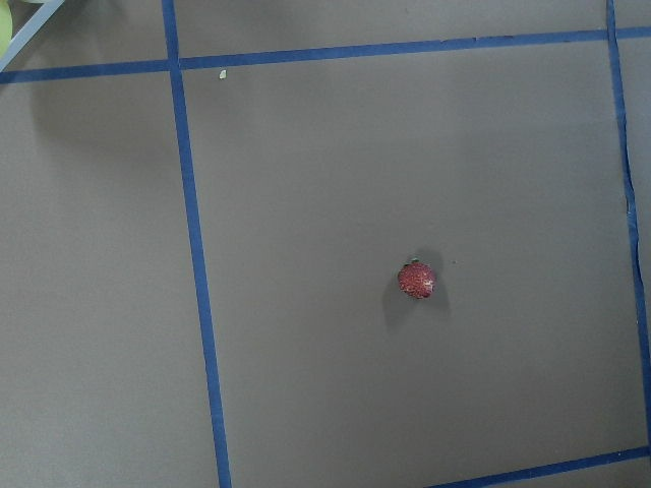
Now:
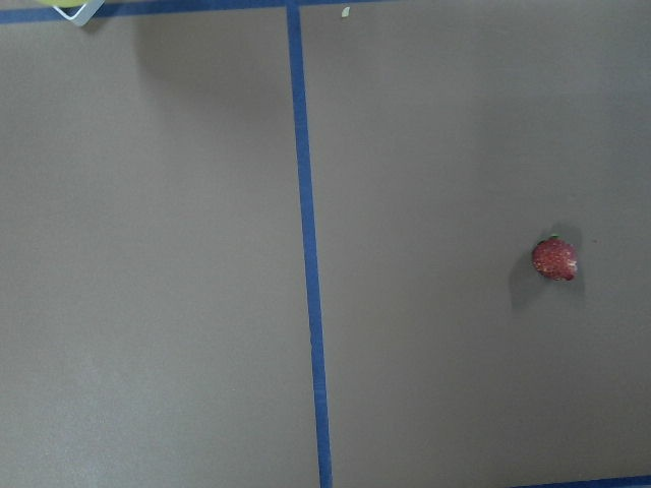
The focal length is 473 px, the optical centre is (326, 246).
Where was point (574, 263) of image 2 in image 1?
[430, 283]
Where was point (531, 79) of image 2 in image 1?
[387, 127]
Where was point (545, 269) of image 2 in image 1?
[408, 289]
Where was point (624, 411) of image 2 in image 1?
[494, 412]
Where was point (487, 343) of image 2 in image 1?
[368, 359]
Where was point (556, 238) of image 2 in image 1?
[417, 261]
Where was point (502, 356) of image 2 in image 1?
[382, 370]
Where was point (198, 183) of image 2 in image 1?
[94, 229]
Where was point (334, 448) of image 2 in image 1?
[233, 469]
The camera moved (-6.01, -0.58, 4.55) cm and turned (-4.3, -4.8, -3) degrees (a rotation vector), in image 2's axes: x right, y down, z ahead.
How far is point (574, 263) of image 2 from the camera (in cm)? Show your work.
In image 1: (430, 283)
Lens distortion: small
Without the rotation = (430, 283) rotated by (4.3, 4.8, 3) degrees = (471, 254)
Disparity in x = 471 - 574 = -103 px
Pixels from centre = 471 - 326 = 145 px
Depth = (focal length × move right - pixels from centre × move ahead) / disparity = (473 × (-6.01) - 145 × 4.55) / (-103) = (-2842.73 - 659.75) / (-103) = -3502.48 / (-103) = 34.0 cm
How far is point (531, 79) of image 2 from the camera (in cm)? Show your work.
In image 1: (387, 127)
Lens distortion: small
Without the rotation = (387, 127) rotated by (4.3, 4.8, 3) degrees = (437, 91)
Disparity in x = 437 - 531 = -94 px
Pixels from centre = 437 - 326 = 111 px
Depth = (focal length × move right - pixels from centre × move ahead) / disparity = (473 × (-6.01) - 111 × 4.55) / (-94) = (-2842.73 - 505.05) / (-94) = -3347.78 / (-94) = 35.6 cm
